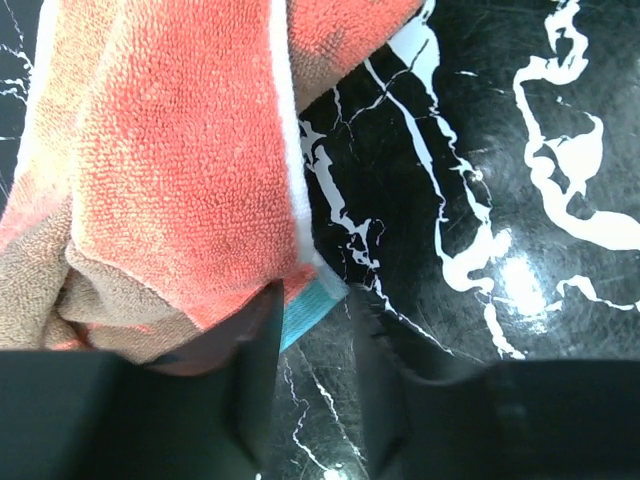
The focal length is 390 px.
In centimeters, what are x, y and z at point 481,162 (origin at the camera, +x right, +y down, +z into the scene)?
(5.3, -2.7, 12.9)

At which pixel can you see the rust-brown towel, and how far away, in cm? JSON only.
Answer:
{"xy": [170, 169], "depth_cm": 10.1}

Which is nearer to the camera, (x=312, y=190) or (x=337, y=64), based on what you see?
(x=337, y=64)

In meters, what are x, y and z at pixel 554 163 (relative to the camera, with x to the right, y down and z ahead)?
(0.075, -0.026, 0.124)

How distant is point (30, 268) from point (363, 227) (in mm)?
120

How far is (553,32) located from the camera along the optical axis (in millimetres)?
115

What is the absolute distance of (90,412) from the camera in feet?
0.101

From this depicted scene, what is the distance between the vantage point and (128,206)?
104mm

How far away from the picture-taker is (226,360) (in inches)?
2.92

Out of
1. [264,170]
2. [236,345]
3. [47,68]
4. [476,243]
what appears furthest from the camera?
[47,68]

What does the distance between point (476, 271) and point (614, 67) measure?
2.91 inches

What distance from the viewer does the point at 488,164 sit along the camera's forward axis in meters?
0.129

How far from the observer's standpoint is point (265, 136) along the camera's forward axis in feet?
0.346

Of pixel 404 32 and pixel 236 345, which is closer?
pixel 236 345

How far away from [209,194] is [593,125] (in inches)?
4.61

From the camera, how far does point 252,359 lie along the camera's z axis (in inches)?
3.10

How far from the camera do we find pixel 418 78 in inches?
5.02

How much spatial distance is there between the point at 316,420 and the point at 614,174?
148 mm
